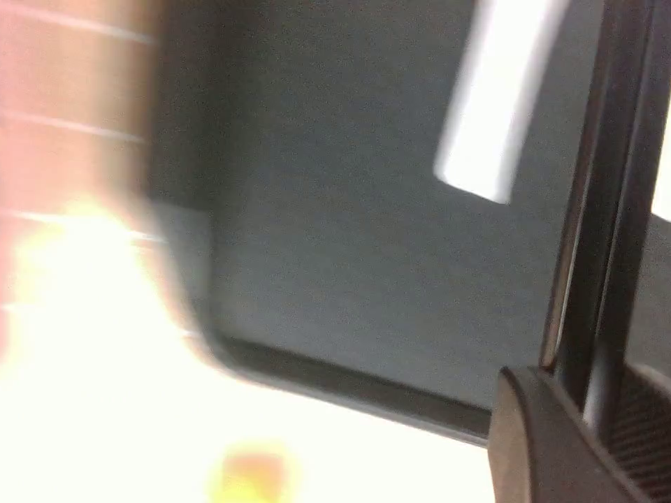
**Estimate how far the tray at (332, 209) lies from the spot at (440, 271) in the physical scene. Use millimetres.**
59 mm.

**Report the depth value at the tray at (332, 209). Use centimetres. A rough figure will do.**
29 cm.

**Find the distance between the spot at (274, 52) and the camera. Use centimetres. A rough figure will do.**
28 cm.

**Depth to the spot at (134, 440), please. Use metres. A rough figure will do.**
0.29 m.

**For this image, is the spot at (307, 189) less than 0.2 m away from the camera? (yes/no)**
No.

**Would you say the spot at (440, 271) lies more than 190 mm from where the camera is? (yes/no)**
Yes.

